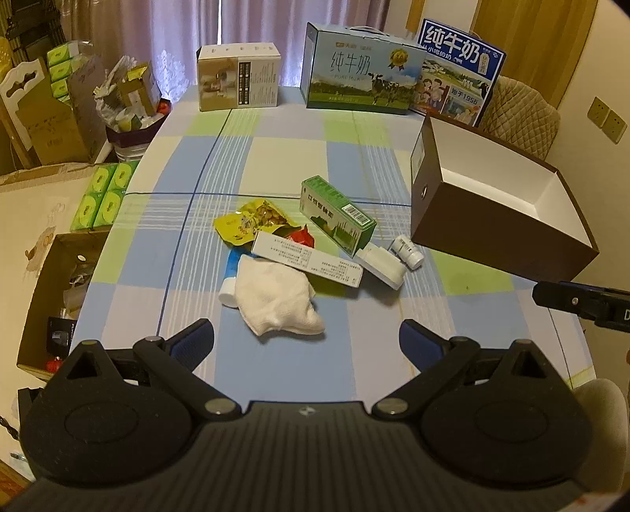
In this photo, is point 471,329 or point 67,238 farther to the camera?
point 67,238

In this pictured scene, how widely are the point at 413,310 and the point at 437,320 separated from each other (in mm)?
37

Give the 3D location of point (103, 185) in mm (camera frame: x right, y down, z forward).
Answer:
(-573, -184, 667)

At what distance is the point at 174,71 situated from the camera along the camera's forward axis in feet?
4.24

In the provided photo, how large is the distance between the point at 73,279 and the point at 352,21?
1599 millimetres

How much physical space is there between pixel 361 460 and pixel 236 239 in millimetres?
349

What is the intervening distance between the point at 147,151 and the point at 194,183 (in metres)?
0.15

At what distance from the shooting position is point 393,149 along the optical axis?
581 mm

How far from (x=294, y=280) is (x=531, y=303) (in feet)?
1.30

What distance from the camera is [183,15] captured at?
105.2 cm

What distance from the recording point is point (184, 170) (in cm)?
46.5

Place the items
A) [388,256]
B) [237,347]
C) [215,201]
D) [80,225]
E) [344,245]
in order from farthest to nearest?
[80,225], [215,201], [344,245], [388,256], [237,347]

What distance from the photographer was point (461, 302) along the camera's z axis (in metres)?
0.37

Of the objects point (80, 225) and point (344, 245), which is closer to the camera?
point (344, 245)

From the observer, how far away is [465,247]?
1.306 ft

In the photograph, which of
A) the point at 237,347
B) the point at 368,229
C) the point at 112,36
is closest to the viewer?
the point at 237,347

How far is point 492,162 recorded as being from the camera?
19.96 inches

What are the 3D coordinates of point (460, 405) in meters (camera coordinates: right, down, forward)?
(0.036, 0.036, 0.055)

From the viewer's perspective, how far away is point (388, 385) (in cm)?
28.9

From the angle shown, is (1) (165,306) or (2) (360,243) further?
(2) (360,243)

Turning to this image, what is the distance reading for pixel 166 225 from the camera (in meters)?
0.39

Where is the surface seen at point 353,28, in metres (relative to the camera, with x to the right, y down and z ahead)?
(0.111, -0.533, 0.549)

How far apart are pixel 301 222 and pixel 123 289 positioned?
0.867 feet
